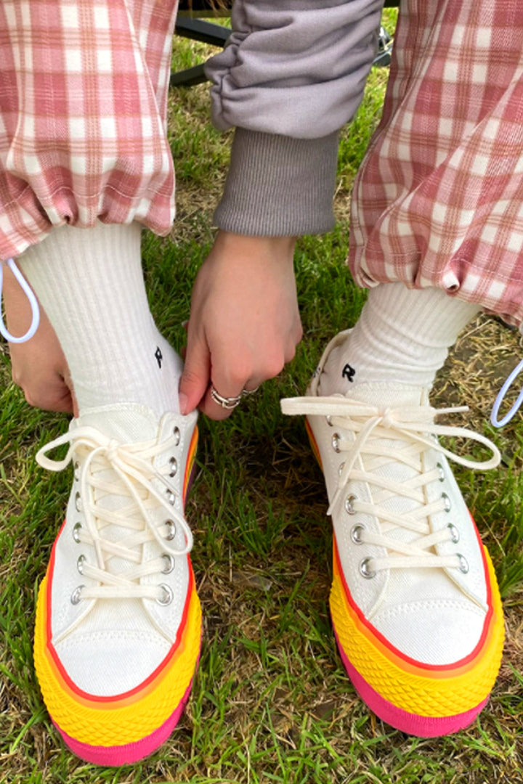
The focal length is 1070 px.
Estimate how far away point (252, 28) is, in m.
0.649
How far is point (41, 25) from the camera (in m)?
0.581
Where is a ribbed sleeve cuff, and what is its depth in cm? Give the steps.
Position in the image: (278, 186)
Edge pixels: (214, 214), (335, 165)
Span in the image = sqrt((335 - 214)^2 + (214 - 165)^2) = 131 px
Actual span ≈ 8.6 cm
Depth = focal length * actual span / span in the image = 1070 * 8.6 / 131 = 70.2 cm
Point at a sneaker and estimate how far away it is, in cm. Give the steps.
Position in the image: (404, 556)
Edge pixels: (341, 336), (444, 732)
Span in the image = sqrt((444 - 341)^2 + (732 - 336)^2) = 409 px
Actual span ≈ 26.6 cm
Depth = focal length * actual span / span in the image = 1070 * 26.6 / 409 = 69.6 cm
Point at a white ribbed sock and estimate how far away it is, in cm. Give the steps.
Position in the image: (104, 316)
Edge pixels: (62, 227), (159, 415)
Span in the image = sqrt((159 - 62)^2 + (415 - 227)^2) = 212 px
Actual span ≈ 13.5 cm
Depth = focal length * actual span / span in the image = 1070 * 13.5 / 212 = 68.1 cm
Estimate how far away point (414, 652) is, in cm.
65.8
